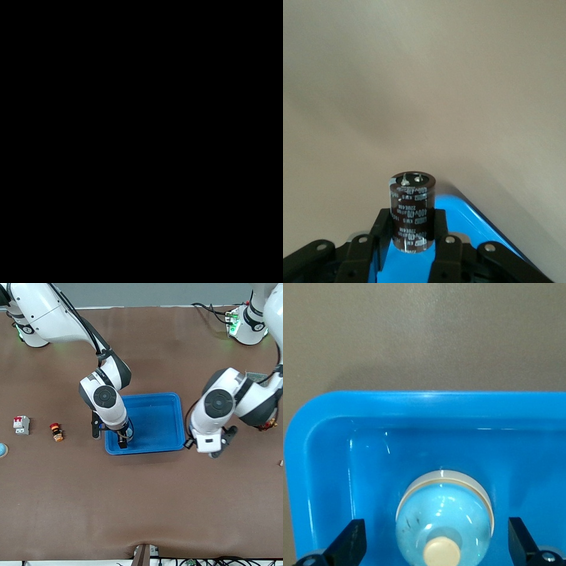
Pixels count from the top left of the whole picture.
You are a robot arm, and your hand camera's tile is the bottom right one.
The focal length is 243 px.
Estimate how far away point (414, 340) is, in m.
0.154
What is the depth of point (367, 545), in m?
0.175
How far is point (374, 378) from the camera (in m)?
0.159
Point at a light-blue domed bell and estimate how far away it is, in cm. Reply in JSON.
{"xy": [444, 524], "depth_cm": 13.3}
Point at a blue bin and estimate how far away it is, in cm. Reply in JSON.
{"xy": [438, 411], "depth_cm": 13.0}
